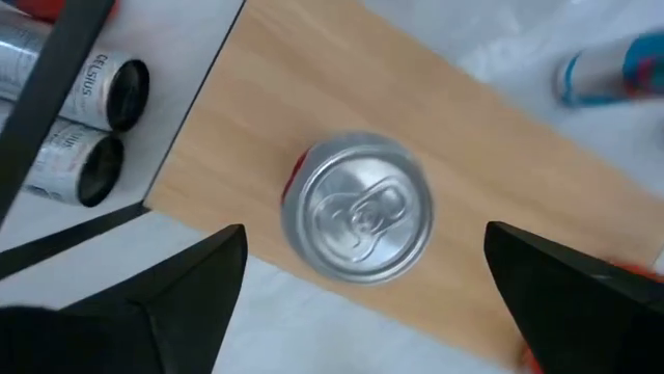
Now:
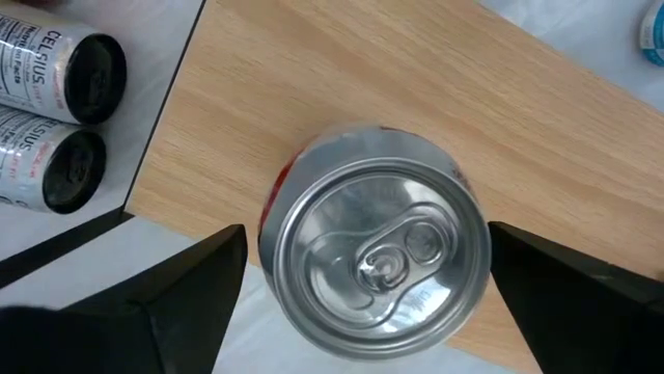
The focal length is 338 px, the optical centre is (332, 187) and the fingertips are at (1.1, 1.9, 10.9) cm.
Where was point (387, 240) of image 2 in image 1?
[369, 200]
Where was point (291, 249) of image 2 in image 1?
[308, 205]
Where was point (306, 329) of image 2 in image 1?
[316, 265]
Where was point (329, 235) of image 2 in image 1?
[332, 195]
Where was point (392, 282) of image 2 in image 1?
[372, 228]
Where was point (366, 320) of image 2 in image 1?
[356, 256]
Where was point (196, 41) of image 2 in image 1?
[216, 69]
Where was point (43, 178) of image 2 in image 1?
[78, 173]
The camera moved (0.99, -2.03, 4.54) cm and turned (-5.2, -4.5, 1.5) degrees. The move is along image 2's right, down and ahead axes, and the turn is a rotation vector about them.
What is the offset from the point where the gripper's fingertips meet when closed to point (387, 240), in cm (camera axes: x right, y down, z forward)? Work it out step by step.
In image 1: (369, 200)
Lens distortion: small
Without the rotation = (369, 200) rotated by (5.2, 4.5, -1.5) degrees = (396, 168)
Parallax in y = 168 - 240 = -72 px
Pixels from centre = 168 - 187 = -19 px
Depth = (focal length * move down - pixels from centre * move ahead) / parallax = (338 * (-2.03) - (-19) * 4.54) / (-72) = (-686.14 - (-86.26)) / (-72) = -599.88 / (-72) = 8.3 cm
Right of the camera = (x - centre x) * depth / focal length = (387 - 332) * 8.3 / 338 = 1.4 cm
Down from the camera = (y - centre y) * depth / focal length = (240 - 187) * 8.3 / 338 = 1.3 cm
From the fingertips = (right, down, depth) - fingertips = (1.4, 1.3, 8.3) - (1.1, 1.9, 10.9) = (0.3, -0.6, -2.6) cm
Would closing now pinch that exact spot? maybe
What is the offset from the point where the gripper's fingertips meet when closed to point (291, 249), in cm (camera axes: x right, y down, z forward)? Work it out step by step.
In image 1: (308, 205)
Lens distortion: small
Without the rotation = (308, 205) rotated by (5.2, 4.5, -1.5) degrees = (335, 175)
Parallax in y = 175 - 249 = -74 px
Pixels from centre = 175 - 187 = -12 px
Depth = (focal length * move down - pixels from centre * move ahead) / parallax = (338 * (-2.03) - (-12) * 4.54) / (-74) = (-686.14 - (-54.48)) / (-74) = -631.66 / (-74) = 8.5 cm
Right of the camera = (x - centre x) * depth / focal length = (291 - 332) * 8.5 / 338 = -1.0 cm
Down from the camera = (y - centre y) * depth / focal length = (249 - 187) * 8.5 / 338 = 1.6 cm
From the fingertips = (right, down, depth) - fingertips = (-1.0, 1.6, 8.5) - (1.1, 1.9, 10.9) = (-2.1, -0.3, -2.4) cm
Would closing now pinch that exact spot? maybe
